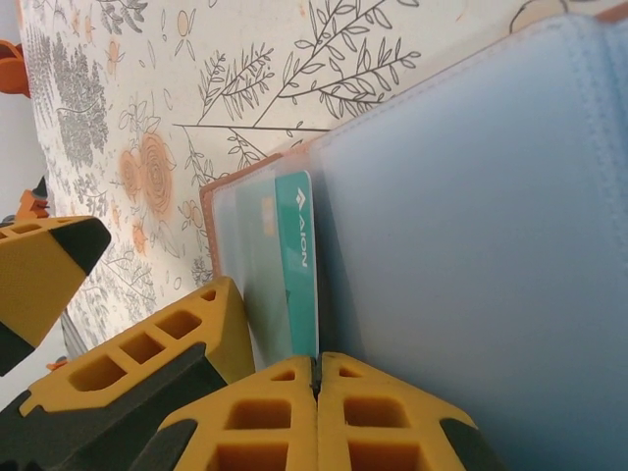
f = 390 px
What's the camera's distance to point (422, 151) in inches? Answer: around 3.1 inches
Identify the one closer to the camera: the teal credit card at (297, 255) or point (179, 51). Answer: the teal credit card at (297, 255)
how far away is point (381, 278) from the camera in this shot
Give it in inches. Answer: around 3.6 inches
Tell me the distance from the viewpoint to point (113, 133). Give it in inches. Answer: around 9.4 inches
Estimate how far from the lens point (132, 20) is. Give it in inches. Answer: around 7.3 inches
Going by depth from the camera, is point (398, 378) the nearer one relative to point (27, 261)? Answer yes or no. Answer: yes
